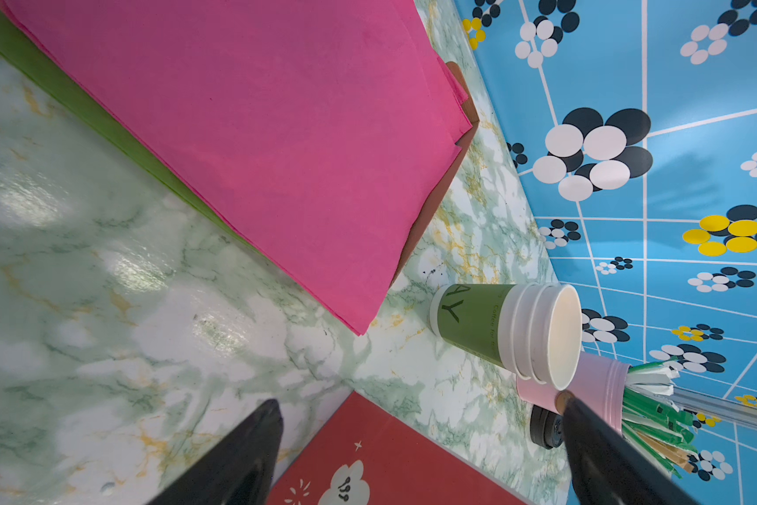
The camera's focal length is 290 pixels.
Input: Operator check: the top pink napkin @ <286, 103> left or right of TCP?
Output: left
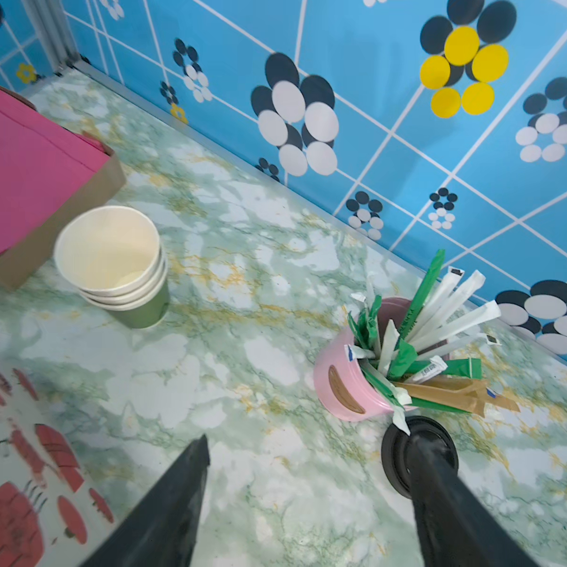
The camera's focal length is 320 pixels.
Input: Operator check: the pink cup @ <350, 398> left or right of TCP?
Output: right
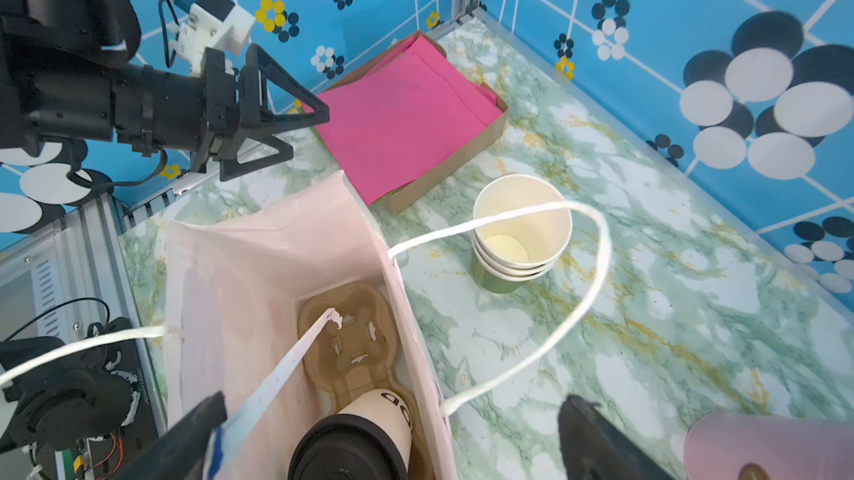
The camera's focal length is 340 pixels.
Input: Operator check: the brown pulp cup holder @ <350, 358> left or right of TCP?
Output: left
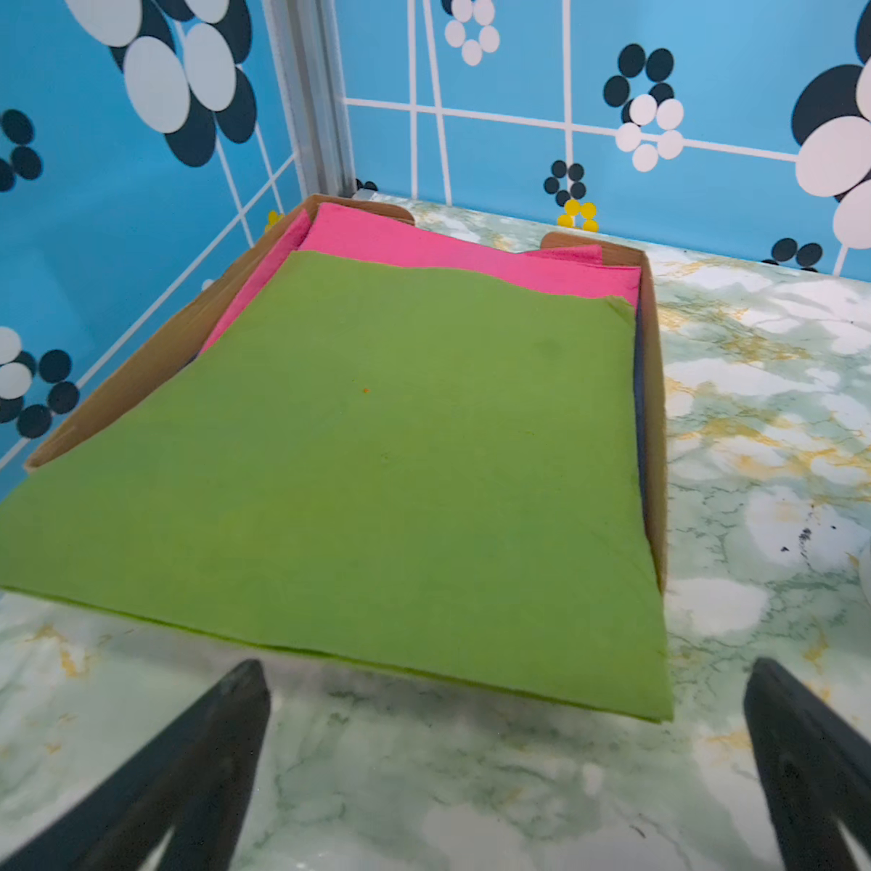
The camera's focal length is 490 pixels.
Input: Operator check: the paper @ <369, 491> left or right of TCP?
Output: left
